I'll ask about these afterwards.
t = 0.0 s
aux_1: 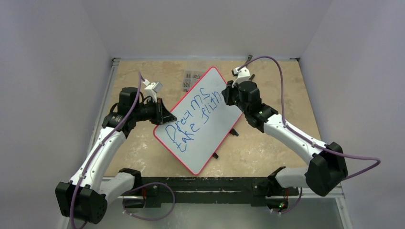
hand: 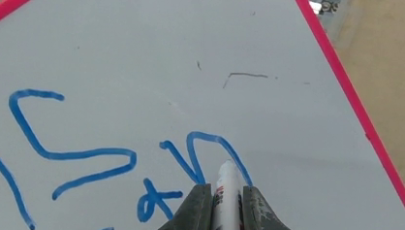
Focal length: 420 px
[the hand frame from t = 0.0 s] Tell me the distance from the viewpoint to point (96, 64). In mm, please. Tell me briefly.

I'd say 188 mm.

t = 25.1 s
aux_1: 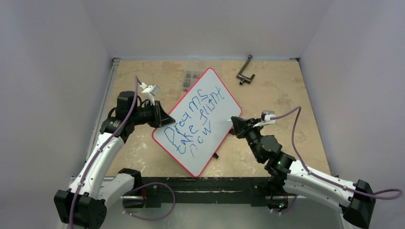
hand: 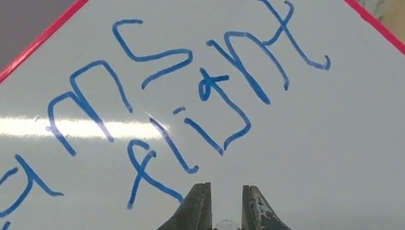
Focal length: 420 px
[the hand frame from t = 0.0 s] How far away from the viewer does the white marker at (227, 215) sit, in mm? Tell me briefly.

It's 117 mm away.

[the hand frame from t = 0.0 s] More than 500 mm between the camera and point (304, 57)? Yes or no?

No

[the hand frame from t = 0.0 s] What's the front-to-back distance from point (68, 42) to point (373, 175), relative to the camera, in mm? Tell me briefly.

Point (373, 175) sits 47 mm further back.

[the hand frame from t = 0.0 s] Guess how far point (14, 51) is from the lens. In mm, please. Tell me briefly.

Its depth is about 180 mm.

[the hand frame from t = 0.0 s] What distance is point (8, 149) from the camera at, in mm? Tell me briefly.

That's 190 mm.

